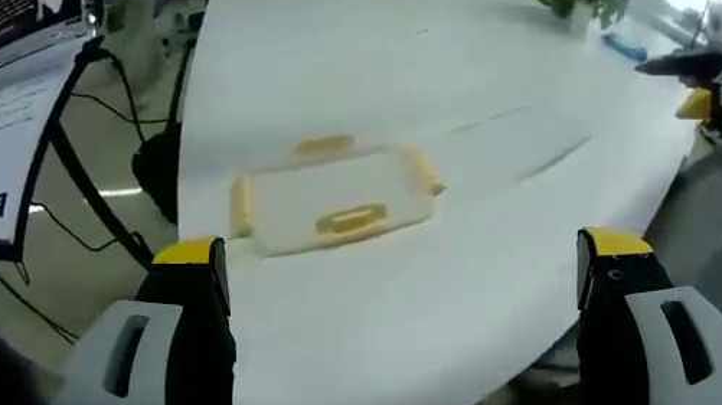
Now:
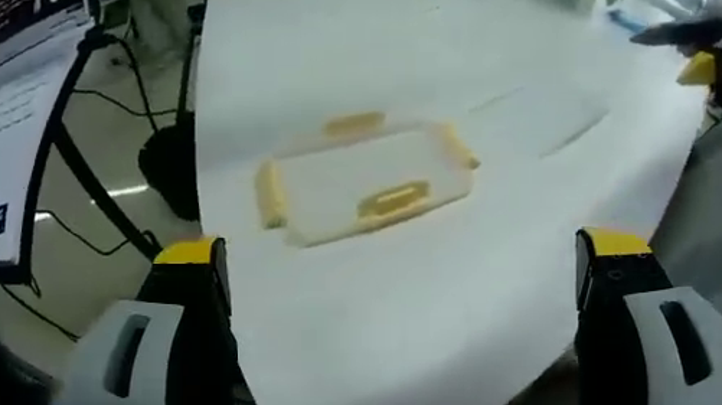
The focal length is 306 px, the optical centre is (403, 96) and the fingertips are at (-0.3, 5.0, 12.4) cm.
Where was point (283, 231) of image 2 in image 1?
[249, 241]
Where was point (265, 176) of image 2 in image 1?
[238, 189]
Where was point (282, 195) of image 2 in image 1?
[250, 207]
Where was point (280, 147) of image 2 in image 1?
[256, 163]
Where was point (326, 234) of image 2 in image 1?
[287, 247]
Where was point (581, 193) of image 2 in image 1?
[552, 220]
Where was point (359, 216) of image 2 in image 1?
[318, 233]
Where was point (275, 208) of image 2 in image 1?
[244, 219]
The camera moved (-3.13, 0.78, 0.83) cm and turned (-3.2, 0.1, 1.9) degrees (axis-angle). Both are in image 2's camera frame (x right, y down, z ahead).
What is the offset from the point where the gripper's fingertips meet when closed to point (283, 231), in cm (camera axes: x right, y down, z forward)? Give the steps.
Same point in image 1: (249, 241)
Lens distortion: too large to triangulate
Depth ~ 21.7 cm
Right of the camera ~ -9.7 cm
Down from the camera ~ 10.9 cm
From the fingertips = (right, down, depth) - fingertips = (-9.7, 10.9, 21.7) - (-0.3, 5.0, 12.4) = (-9.4, 5.9, 9.3) cm
Between the fingers? no
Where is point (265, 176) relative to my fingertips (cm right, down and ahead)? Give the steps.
Same point in image 1: (238, 189)
Lens distortion: too large to triangulate
Depth ~ 24.7 cm
Right of the camera ~ -12.2 cm
Down from the camera ~ 7.1 cm
From the fingertips = (right, down, depth) - fingertips = (-12.2, 7.1, 24.7) - (-0.3, 5.0, 12.4) = (-11.9, 2.1, 12.3) cm
Between the fingers? no
